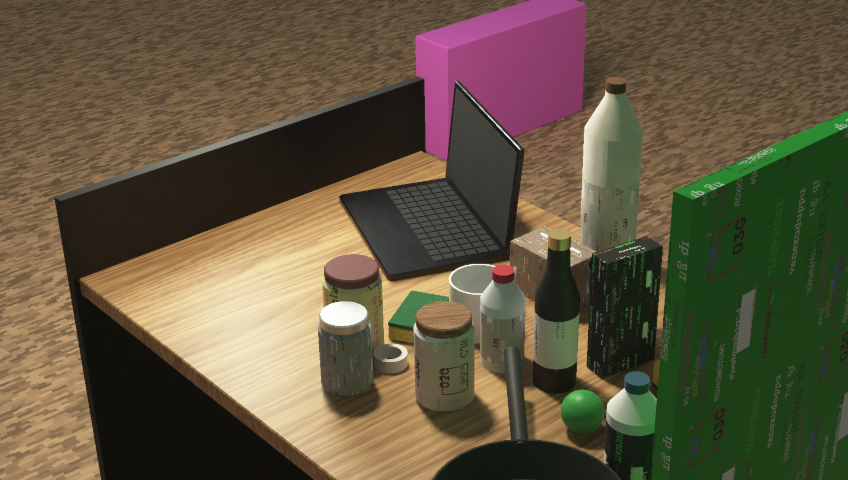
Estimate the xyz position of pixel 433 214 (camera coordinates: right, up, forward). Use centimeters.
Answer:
(1.6, 4.3, 229.0)

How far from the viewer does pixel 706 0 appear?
5333 millimetres

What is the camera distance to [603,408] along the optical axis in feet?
5.747

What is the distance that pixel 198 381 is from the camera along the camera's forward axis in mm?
1917

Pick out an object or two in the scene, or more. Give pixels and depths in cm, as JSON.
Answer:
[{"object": "bottle", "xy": [556, 320], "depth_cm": 179.1}, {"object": "laptop", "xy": [449, 204], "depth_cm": 232.0}]

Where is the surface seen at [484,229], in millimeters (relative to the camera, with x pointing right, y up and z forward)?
(100, 17, 2240)

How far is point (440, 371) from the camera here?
1776 mm

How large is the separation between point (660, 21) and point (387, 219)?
10.206 ft

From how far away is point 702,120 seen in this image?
14.147 ft

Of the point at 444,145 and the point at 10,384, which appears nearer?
the point at 10,384

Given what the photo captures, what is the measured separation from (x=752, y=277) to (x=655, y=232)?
2532mm

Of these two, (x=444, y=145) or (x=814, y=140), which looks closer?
(x=814, y=140)

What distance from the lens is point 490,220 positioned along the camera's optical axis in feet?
7.283

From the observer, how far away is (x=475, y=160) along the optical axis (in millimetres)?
2266

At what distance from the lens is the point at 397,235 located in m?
2.227

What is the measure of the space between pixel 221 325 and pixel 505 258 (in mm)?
468

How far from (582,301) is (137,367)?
2.537 feet

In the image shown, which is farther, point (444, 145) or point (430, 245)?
point (444, 145)
